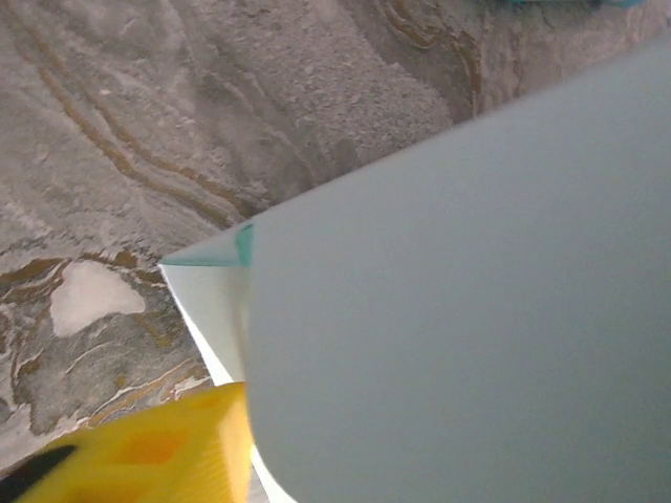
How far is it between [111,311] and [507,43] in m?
0.242

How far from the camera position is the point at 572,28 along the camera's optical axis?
0.950 ft

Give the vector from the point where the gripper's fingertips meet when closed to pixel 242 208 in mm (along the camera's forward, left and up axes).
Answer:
(39, 33, 49)

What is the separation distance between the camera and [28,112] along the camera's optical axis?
97mm

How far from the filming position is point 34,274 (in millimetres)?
98

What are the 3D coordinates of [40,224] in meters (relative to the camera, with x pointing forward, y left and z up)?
(0.099, 0.073, 0.007)

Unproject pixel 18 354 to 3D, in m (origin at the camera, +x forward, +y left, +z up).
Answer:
(0.096, 0.076, -0.024)

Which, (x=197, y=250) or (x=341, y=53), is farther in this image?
(x=341, y=53)

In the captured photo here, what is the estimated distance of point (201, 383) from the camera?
124 millimetres

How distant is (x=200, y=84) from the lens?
12.3 cm

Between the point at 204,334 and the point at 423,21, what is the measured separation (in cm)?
16.5

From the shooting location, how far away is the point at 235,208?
13.1cm

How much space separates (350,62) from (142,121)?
84 mm

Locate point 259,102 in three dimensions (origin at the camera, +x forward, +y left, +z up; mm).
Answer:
(135, 27, 49)

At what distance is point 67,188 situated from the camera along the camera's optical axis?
10.2cm

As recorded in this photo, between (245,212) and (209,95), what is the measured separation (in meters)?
0.037

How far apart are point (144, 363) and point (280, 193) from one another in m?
0.067

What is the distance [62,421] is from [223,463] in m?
0.062

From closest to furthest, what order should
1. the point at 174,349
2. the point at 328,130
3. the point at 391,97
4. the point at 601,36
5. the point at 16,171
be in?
1. the point at 16,171
2. the point at 174,349
3. the point at 328,130
4. the point at 391,97
5. the point at 601,36

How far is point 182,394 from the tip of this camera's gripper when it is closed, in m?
0.056

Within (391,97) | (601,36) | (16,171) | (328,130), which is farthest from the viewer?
(601,36)

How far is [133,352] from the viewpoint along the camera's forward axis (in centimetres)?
11.2

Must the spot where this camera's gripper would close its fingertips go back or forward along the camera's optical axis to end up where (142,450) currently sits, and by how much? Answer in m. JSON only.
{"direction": "back", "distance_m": 0.025}

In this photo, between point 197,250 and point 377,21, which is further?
point 377,21

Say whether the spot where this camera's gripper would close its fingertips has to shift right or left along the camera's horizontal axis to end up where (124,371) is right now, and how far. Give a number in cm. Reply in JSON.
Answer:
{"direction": "left", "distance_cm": 6.0}

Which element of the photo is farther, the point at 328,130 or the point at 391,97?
the point at 391,97

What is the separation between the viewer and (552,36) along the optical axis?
26.8 cm
